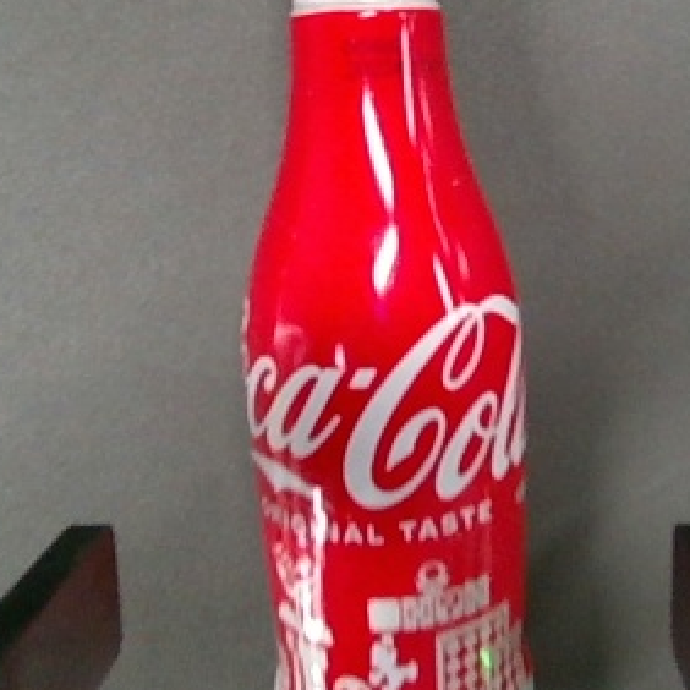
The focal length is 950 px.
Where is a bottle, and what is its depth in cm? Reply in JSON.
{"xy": [387, 368], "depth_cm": 14.6}
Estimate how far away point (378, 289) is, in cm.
14.8
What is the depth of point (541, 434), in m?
0.206
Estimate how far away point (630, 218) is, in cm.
20.0
